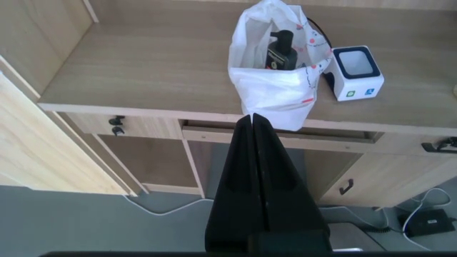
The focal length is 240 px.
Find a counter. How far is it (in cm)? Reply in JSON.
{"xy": [143, 64], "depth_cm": 61.2}
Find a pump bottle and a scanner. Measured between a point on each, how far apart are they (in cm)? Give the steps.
Pump bottle: at (280, 52), depth ~ 48.6 cm
Scanner: at (355, 71), depth ~ 51.5 cm
Offset in the image plane ~ 17.1 cm
Depth offset = 51.5 - 48.6 = 2.9 cm
Straight-line distance = sqrt(offset in the image plane**2 + depth offset**2) = sqrt(17.1**2 + 2.9**2) = 17.3 cm
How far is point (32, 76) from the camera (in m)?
0.535
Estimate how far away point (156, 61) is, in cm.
61.7
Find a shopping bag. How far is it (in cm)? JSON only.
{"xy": [275, 78], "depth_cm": 44.2}
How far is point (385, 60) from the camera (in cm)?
62.4
